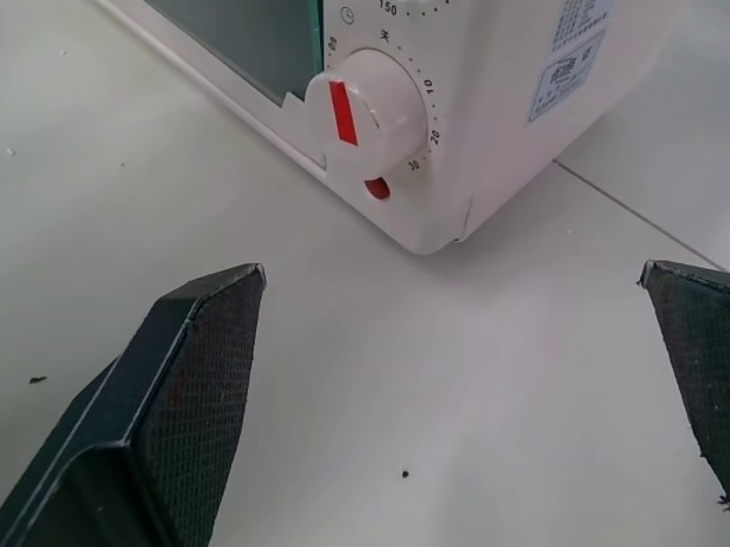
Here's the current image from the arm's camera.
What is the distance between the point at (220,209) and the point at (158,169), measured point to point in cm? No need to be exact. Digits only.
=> 4
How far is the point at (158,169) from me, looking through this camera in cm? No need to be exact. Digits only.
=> 27
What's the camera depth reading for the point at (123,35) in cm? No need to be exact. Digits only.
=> 32
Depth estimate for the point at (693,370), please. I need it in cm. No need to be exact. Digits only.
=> 9
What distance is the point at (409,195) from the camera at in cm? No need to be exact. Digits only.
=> 20
